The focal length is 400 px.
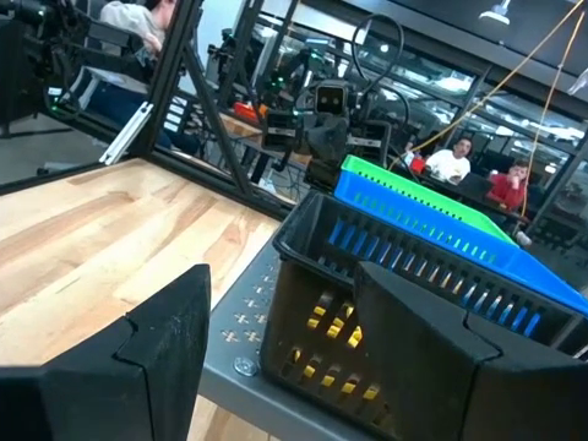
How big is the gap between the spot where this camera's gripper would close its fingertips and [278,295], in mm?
33

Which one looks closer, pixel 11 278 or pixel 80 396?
pixel 80 396

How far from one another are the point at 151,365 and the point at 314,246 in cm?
18.0

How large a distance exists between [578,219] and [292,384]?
512.7 centimetres

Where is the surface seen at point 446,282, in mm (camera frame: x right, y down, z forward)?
(82, 33, 224)

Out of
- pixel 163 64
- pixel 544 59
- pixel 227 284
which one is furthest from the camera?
pixel 544 59

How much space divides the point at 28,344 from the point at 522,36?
483.0 centimetres

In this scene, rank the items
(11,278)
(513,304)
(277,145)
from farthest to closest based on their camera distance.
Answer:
(277,145), (11,278), (513,304)

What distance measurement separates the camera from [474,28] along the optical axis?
4103 mm

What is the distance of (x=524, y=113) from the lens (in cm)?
433.9

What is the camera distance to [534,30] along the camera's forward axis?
13.148ft

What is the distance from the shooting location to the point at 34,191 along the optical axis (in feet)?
1.521

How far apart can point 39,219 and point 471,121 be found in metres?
4.698

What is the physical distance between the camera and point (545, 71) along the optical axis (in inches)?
164.15

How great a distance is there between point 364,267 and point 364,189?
0.741ft

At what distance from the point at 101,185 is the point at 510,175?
450.9 cm

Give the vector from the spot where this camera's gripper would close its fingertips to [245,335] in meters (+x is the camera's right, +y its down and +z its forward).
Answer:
(-0.021, 0.032, 0.063)

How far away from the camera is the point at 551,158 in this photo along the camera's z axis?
434.9 cm

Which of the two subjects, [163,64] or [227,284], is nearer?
[227,284]

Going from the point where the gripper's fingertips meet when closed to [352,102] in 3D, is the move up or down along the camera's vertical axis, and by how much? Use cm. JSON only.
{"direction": "up", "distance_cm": 19.1}

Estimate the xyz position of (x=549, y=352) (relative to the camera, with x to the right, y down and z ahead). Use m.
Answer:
(0.041, 0.021, 0.068)

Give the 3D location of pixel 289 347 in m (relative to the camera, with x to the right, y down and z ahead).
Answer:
(-0.002, 0.046, 0.147)

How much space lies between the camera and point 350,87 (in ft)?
1.930

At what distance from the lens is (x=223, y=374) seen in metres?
0.145

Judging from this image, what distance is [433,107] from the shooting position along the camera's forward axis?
14.796 feet

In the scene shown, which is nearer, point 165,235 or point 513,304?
point 513,304

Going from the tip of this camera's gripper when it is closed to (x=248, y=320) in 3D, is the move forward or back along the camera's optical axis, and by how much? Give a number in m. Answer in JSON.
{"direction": "forward", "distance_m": 0.074}
